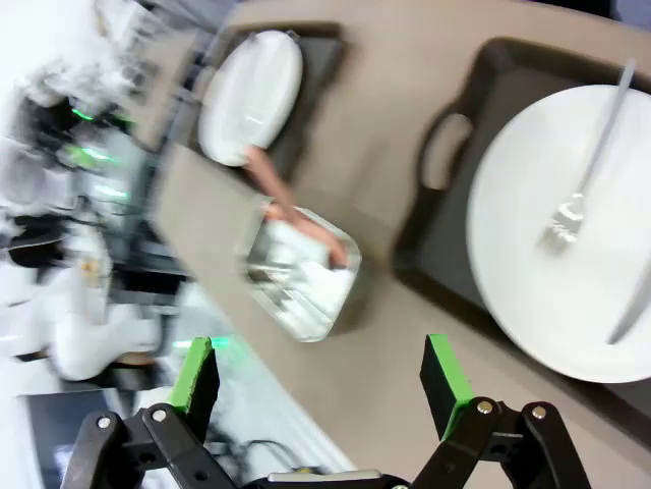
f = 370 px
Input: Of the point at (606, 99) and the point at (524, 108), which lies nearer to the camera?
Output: point at (606, 99)
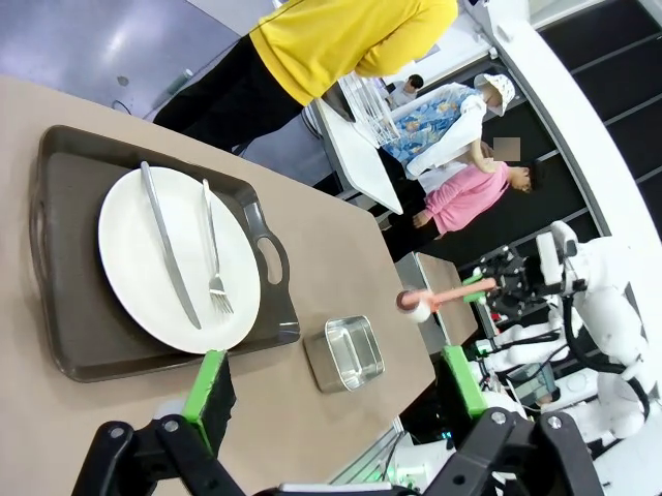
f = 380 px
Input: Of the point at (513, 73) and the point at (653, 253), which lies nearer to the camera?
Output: point at (653, 253)
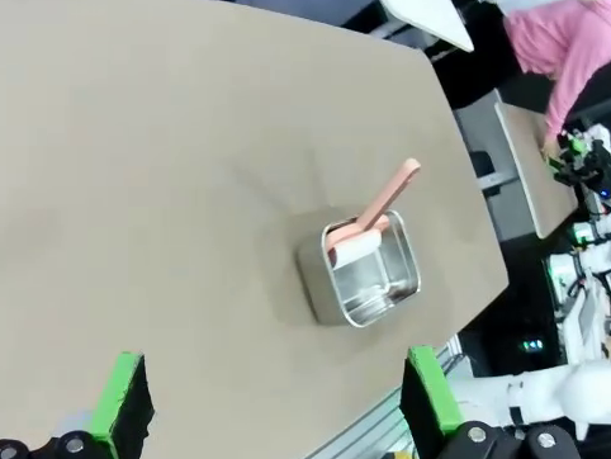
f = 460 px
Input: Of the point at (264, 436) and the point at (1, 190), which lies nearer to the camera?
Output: point at (1, 190)
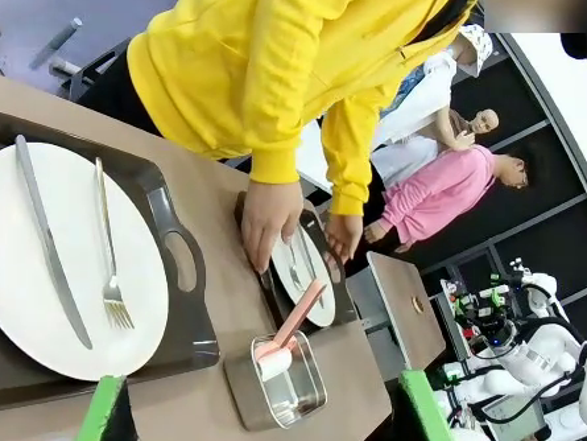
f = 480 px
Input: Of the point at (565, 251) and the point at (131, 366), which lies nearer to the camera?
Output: point at (131, 366)
